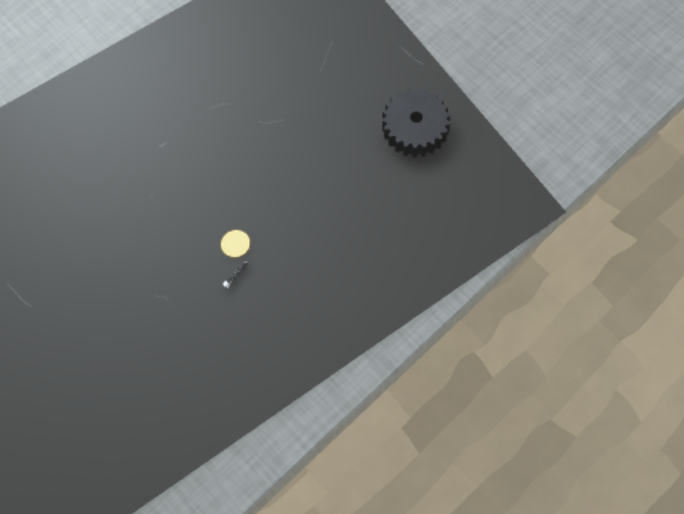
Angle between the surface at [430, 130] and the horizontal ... 1°
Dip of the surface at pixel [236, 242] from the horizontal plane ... 0°
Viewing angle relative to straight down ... 21°
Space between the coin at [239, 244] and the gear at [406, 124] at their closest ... 13.8 cm
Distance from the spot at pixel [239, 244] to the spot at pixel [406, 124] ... 16.5 cm
